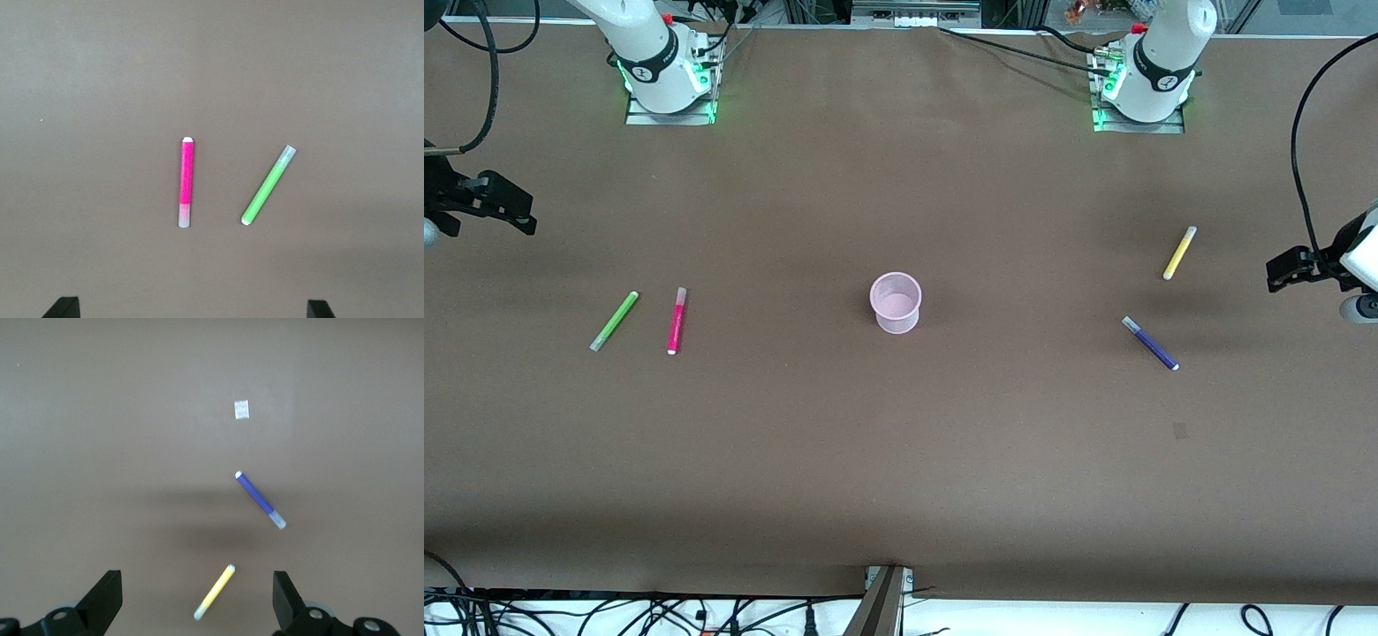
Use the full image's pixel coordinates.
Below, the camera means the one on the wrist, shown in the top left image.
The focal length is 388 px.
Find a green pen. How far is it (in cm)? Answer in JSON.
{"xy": [268, 186], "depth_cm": 56.1}
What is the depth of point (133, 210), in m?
0.581
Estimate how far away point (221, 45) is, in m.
0.545
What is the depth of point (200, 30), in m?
0.543
